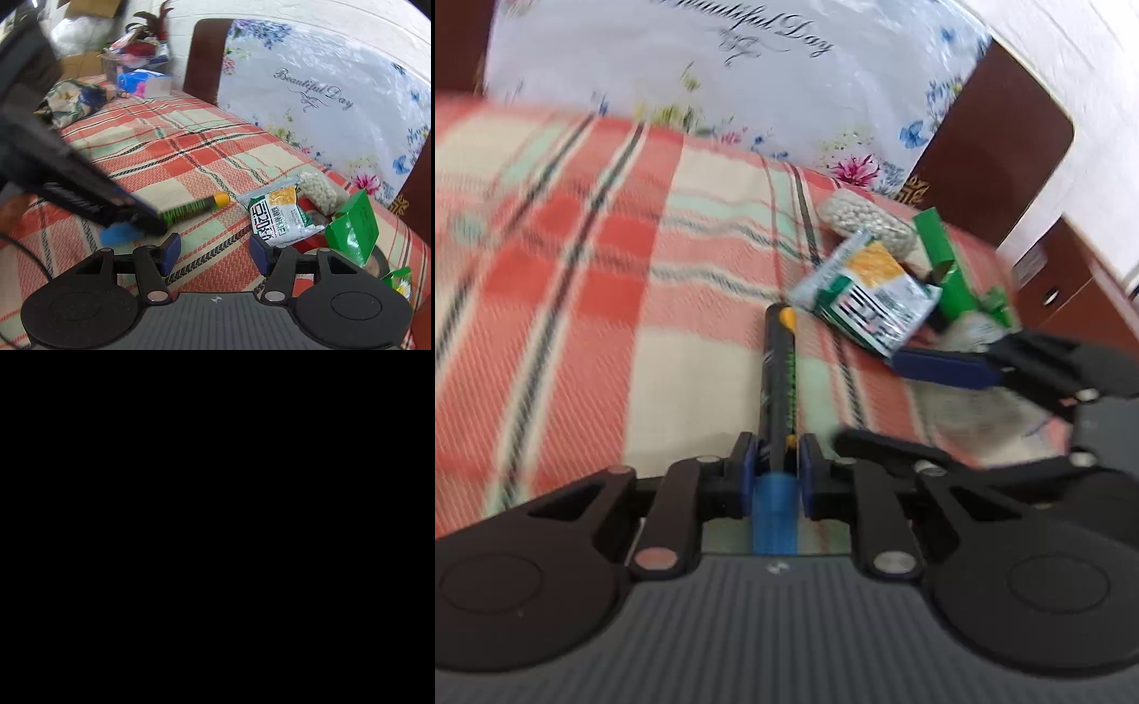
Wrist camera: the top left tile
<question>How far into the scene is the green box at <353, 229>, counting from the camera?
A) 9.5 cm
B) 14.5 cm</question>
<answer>B</answer>
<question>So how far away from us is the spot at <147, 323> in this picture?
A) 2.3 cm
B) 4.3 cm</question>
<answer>B</answer>
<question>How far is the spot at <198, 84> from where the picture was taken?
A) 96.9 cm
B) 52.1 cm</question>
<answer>B</answer>
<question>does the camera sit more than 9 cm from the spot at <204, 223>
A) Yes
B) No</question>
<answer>A</answer>
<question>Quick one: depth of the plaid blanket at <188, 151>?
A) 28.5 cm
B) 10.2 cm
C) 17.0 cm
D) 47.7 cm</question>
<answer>A</answer>
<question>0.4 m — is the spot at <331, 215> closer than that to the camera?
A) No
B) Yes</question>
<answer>B</answer>
